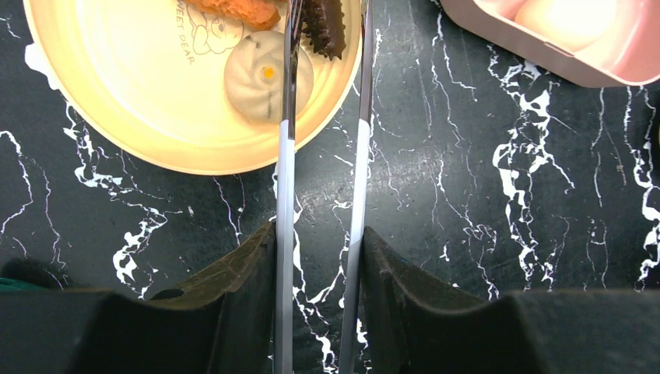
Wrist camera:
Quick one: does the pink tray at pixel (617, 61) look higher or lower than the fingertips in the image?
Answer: Higher.
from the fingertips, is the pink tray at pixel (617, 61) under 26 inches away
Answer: Yep.
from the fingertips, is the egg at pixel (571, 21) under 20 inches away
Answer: Yep.
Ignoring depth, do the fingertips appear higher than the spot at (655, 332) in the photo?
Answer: Yep.
